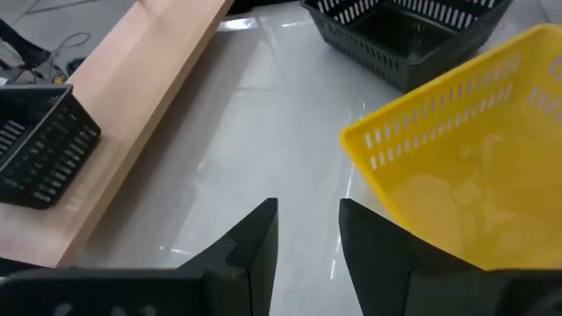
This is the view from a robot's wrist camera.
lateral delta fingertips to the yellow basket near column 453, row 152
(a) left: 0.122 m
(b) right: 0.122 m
(b) right: 0.122 m

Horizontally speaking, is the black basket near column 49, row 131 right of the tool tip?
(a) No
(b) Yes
(a) No

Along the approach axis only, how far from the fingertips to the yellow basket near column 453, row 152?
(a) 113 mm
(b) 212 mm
(a) 113 mm

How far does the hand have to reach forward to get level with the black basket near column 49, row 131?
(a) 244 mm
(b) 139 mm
(b) 139 mm

